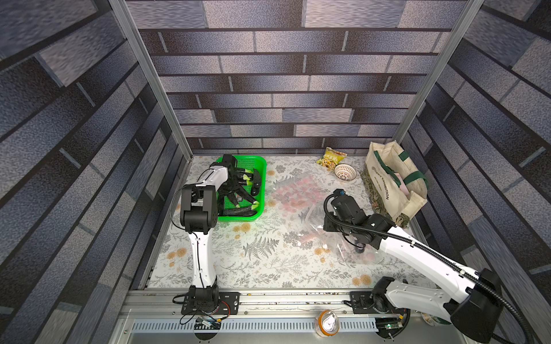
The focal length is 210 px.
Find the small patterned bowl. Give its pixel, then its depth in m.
(344, 171), 1.133 m
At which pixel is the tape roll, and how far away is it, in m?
(327, 322), 0.623 m
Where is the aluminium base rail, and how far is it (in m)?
(281, 317), 0.743 m
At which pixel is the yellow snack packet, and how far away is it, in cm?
(331, 158), 116.2 cm
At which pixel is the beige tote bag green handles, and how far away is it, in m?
(402, 187), 0.911 m
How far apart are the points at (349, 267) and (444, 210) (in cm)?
45.0
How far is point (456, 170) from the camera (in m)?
0.79
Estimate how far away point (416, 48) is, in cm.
83.3
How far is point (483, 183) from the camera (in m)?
0.69
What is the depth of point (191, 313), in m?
0.73
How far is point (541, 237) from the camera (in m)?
0.53
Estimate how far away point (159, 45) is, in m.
0.81
